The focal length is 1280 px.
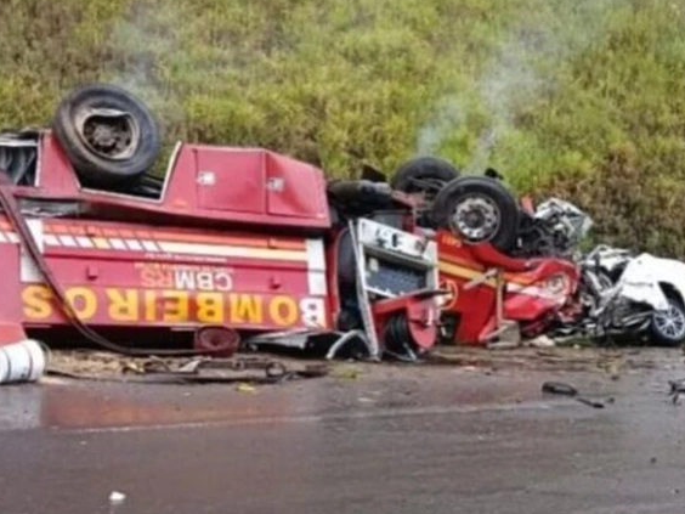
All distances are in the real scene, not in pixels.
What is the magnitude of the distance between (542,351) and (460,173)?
4690mm

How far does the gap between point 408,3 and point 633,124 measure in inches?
186

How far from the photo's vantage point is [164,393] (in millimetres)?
8229

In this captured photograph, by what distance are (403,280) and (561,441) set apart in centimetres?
519

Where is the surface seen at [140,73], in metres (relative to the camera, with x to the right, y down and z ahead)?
(-2.78, -2.53, 17.55)

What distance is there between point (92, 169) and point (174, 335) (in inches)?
59.6

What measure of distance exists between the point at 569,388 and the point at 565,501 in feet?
13.9

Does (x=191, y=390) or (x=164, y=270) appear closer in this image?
(x=191, y=390)

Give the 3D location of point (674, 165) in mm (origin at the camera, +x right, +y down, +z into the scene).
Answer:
(5003, -1374, 19610)

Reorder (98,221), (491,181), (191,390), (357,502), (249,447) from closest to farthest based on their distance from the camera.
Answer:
(357,502) < (249,447) < (191,390) < (98,221) < (491,181)

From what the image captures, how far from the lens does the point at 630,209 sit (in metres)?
18.3

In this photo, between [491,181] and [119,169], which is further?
[491,181]

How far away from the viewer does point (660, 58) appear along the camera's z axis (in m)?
23.4

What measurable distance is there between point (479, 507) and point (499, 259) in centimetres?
851

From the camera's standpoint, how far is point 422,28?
22.1m

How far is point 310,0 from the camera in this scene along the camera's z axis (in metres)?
21.8

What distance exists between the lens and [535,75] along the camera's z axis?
2166 centimetres

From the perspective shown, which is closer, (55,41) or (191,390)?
(191,390)

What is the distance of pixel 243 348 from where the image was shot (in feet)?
35.6

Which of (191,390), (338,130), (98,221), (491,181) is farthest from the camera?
(338,130)

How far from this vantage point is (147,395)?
805cm

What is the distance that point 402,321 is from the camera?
11393mm

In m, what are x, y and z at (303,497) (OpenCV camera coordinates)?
(-0.15, 0.94, 5.01)
